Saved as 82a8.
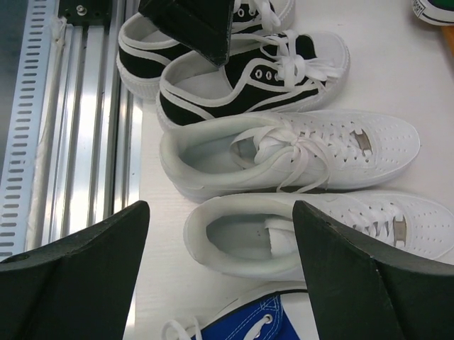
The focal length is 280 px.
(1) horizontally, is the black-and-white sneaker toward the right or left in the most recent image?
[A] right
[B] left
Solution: B
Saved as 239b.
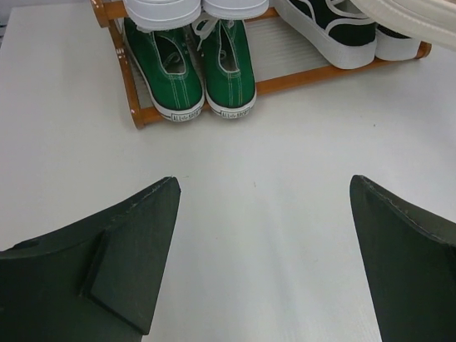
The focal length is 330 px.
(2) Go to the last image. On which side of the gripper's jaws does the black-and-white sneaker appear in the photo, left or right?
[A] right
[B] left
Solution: A
